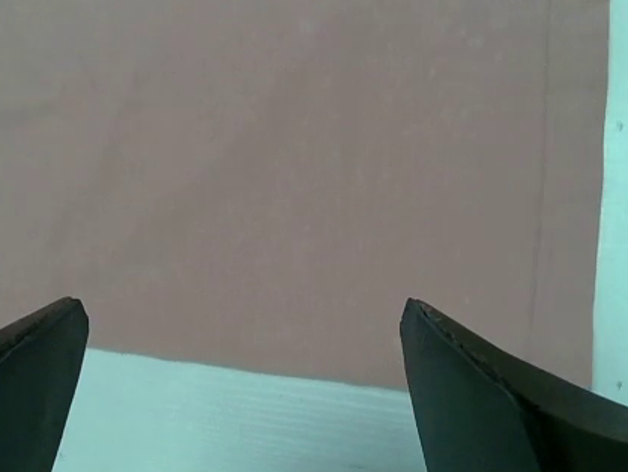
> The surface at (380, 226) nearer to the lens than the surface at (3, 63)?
Yes
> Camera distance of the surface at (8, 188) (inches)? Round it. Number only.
13
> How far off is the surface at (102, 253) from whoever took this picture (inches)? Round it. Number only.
13
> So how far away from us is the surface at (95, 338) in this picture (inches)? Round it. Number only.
13
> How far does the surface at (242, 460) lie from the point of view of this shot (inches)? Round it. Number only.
12
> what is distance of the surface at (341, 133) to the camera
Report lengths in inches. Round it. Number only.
12
